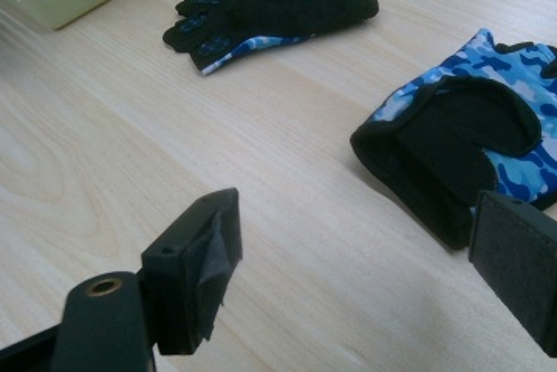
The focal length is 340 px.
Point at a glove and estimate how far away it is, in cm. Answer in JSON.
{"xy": [506, 124], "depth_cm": 14.8}
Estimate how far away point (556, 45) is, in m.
0.19
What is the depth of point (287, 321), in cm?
12.4
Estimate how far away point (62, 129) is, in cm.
17.7
